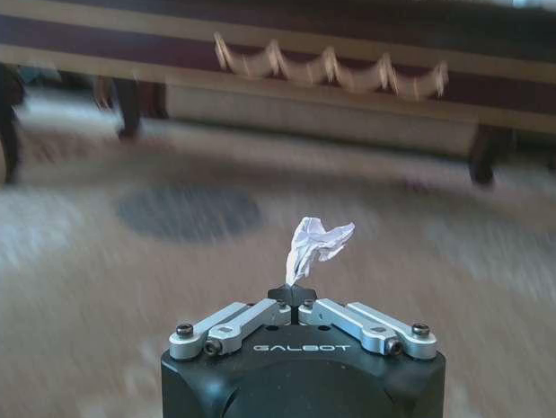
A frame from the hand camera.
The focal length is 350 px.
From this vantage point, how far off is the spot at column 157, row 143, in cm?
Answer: About 149.6cm
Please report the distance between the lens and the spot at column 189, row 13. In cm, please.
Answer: About 67.0cm
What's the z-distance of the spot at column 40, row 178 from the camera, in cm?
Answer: About 95.3cm
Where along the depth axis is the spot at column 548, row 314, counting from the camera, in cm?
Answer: About 62.5cm
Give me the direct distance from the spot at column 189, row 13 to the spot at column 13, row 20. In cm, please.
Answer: About 36.1cm
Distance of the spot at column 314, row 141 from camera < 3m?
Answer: Yep
